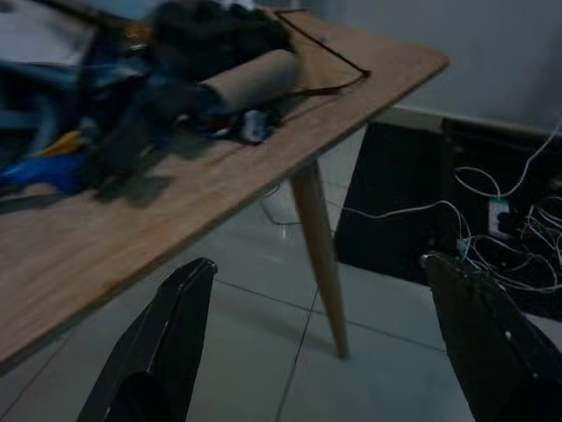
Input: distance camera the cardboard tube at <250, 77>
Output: 25.1 cm
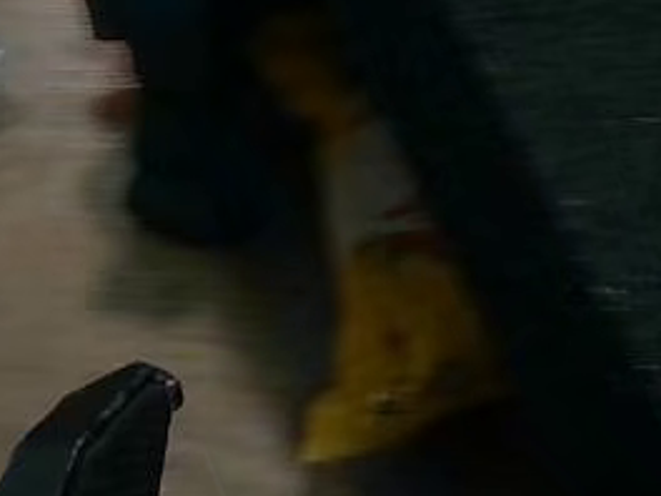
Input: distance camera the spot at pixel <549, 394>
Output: 12.6 cm
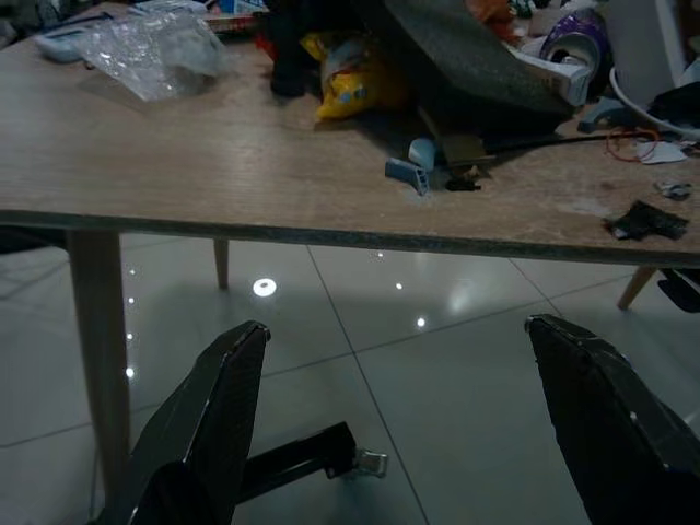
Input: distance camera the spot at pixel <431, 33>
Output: 29.5 cm
